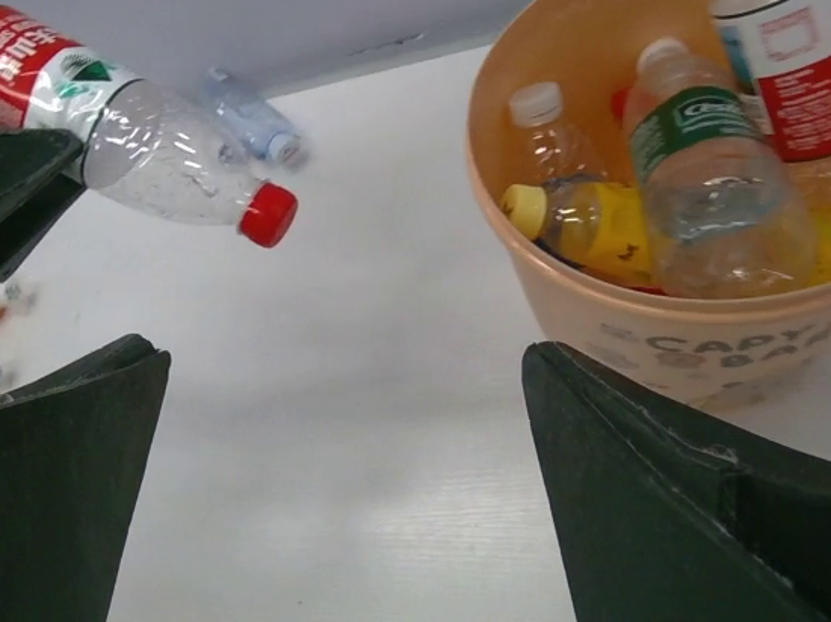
**Question:** Along the approach direction, how far must the gripper still advance to reach the yellow bottle at x=600, y=222 (centimeters)? Just the number.
**Answer:** 17.0

**Question:** Which way is the bin at x=683, y=343 from the gripper, left or right?
**Answer:** right

**Question:** So how far away from us is the green-label bottle at x=698, y=169 in this picture (centimeters)? Just the number.
**Answer:** 28.8

**Question:** How far must the arm move sideways so the gripper is aligned with the yellow bottle at x=600, y=222 (centimeters)? Just the number. Count right as positive.
**Answer:** +13.9

**Question:** How far ahead of your fingertips is the tall red-label bottle at x=809, y=56, counting only the way the gripper faces (centimeters)? Just the number.
**Answer:** 20.6

